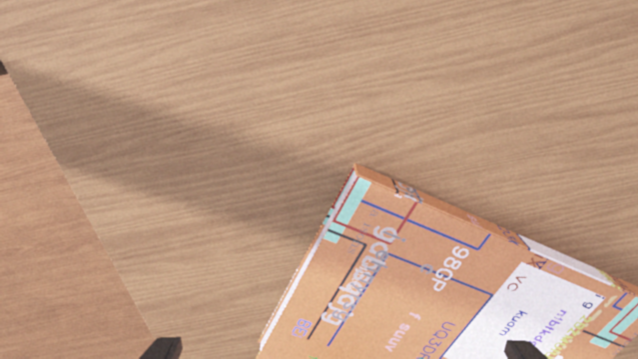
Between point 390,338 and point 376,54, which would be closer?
point 376,54

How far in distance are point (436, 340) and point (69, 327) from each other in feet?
3.954

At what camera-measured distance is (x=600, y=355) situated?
25.5 cm

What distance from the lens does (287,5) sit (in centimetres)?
17.9

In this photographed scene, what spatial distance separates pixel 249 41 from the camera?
186 mm

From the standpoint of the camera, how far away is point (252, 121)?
0.202 meters

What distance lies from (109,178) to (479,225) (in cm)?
21.0

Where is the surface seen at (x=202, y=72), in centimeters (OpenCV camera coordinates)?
(-5.9, -5.4, 19.2)

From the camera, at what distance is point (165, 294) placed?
25.0cm

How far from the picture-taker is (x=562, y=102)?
20.0 cm

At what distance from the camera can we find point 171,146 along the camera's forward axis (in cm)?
20.8

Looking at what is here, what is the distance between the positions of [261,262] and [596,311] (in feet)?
0.696

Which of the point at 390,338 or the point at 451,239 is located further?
the point at 390,338

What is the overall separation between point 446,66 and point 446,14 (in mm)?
24

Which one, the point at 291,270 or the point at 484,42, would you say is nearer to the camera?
the point at 484,42

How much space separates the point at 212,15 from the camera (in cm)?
18.1

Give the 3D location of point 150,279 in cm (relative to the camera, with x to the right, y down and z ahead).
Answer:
(-10.8, 6.4, 24.5)
